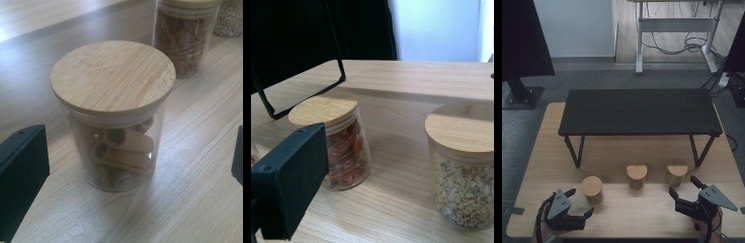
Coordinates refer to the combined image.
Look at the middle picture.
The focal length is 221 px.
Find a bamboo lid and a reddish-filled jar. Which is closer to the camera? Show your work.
Bamboo lid: pixel (472, 129), depth ≈ 15.3 cm
Reddish-filled jar: pixel (337, 147), depth ≈ 20.8 cm
Comparison: 15.3 < 20.8
Answer: bamboo lid
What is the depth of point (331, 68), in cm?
65.4
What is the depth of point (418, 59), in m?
1.94
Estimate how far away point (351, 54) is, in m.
1.82
